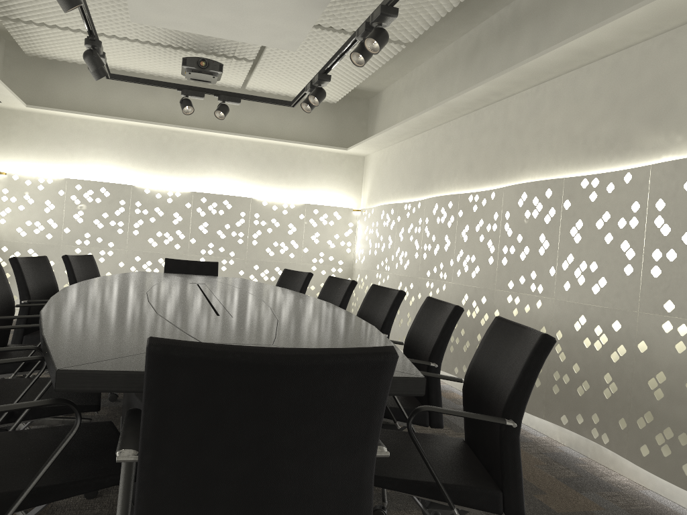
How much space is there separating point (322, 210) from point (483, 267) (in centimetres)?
288

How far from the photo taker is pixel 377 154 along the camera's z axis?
635 cm

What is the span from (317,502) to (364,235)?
5.36 m

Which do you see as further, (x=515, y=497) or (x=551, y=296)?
(x=551, y=296)

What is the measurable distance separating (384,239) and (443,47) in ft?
5.96

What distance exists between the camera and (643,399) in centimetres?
255

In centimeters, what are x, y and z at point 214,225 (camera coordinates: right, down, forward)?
(-134, -33, 617)

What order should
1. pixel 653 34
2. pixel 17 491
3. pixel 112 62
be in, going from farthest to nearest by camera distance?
pixel 112 62 → pixel 653 34 → pixel 17 491

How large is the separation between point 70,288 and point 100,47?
173 cm

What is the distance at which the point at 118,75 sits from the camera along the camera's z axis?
175 inches

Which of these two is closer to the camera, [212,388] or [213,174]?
[212,388]

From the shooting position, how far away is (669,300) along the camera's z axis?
8.13 ft

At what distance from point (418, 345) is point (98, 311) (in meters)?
1.20

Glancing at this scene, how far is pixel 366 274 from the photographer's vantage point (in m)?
6.14

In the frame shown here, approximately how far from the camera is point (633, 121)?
2.83 m

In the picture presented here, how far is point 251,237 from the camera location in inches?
247

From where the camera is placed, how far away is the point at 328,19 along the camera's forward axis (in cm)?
407

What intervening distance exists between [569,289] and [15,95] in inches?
189

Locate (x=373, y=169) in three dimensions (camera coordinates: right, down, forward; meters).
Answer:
(0.32, -0.95, 6.44)

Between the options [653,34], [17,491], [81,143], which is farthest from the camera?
[81,143]

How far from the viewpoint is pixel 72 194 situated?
18.9ft

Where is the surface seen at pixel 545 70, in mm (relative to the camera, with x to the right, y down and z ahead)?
(1129, -1047, 3321)

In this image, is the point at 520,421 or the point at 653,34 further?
the point at 653,34
